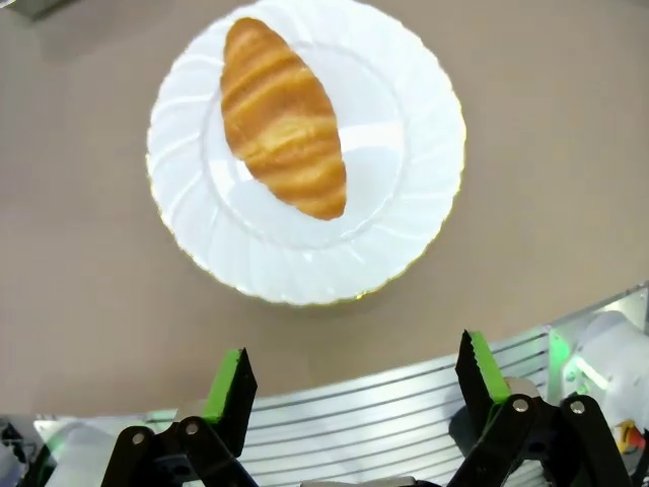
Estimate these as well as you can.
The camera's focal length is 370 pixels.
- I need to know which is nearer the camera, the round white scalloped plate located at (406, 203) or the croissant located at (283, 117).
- The croissant.
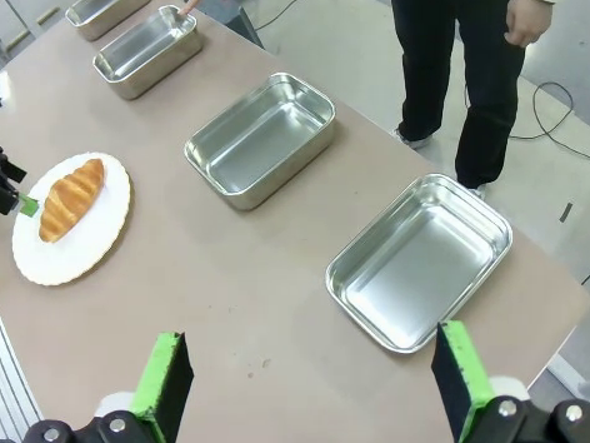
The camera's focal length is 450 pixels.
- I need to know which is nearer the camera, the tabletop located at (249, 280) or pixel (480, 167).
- The tabletop located at (249, 280).
